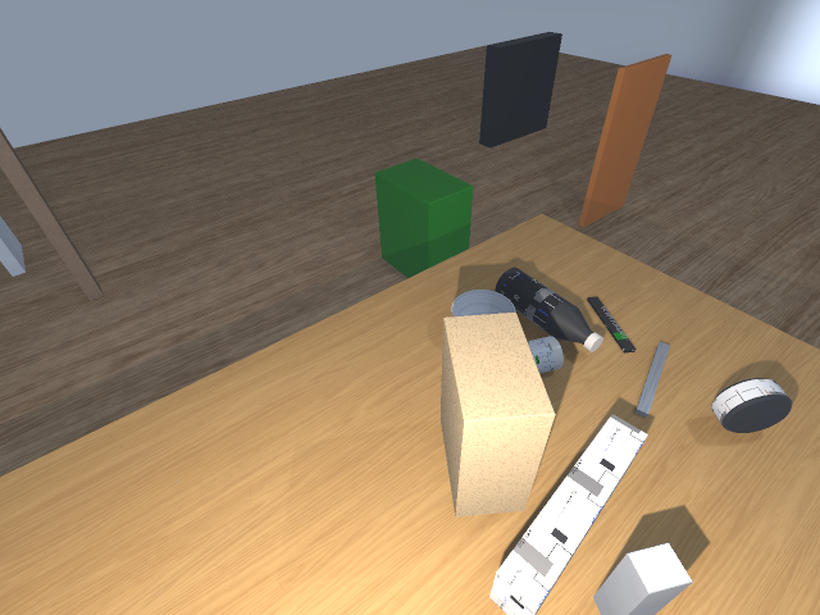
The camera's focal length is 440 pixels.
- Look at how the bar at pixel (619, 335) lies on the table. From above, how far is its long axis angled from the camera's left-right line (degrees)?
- Approx. 81°.
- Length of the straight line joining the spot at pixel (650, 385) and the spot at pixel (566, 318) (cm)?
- Approx. 15.7 centimeters.
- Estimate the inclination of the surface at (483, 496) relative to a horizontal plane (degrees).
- Approx. 90°.
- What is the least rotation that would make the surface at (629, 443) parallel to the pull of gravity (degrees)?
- Approx. 90°.
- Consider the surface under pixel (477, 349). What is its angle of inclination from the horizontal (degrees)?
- Approx. 0°.
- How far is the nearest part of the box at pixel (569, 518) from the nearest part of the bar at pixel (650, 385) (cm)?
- Approx. 8.8 centimeters.
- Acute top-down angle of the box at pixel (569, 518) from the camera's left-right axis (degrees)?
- Approx. 46°.
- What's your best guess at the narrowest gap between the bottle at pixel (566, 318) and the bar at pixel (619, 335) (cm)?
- Approx. 4.9 centimeters.
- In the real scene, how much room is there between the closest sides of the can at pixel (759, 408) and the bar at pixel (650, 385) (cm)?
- Approx. 7.1 centimeters.
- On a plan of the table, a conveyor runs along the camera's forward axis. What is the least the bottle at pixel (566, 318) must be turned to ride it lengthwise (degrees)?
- Approx. 33°.
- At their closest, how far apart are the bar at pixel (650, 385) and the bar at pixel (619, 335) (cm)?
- Approx. 2.8 centimeters.
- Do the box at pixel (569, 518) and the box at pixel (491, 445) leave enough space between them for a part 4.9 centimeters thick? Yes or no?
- No.
